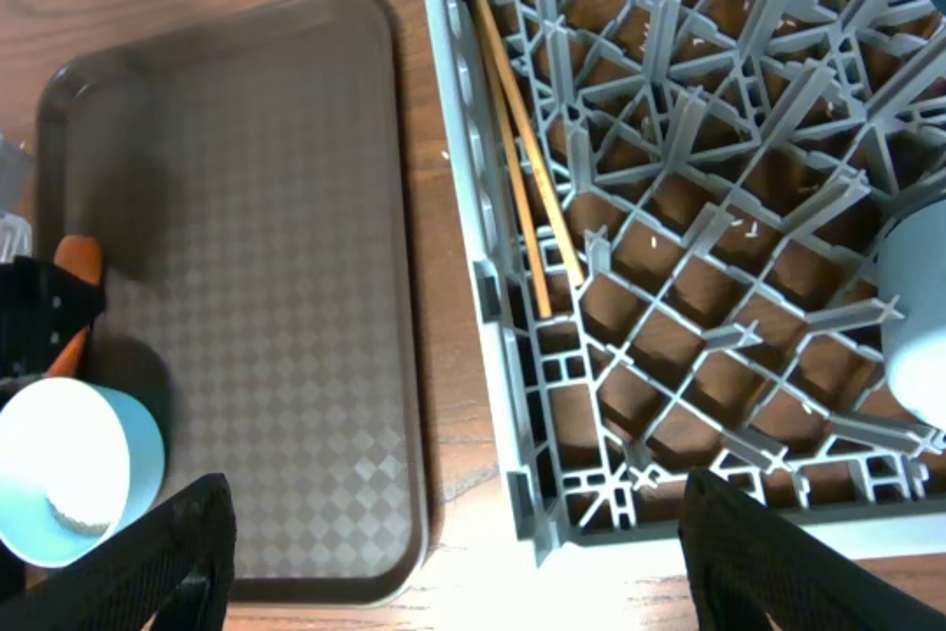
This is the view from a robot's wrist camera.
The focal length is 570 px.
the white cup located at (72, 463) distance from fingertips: 42.1 cm
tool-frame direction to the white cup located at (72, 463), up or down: down
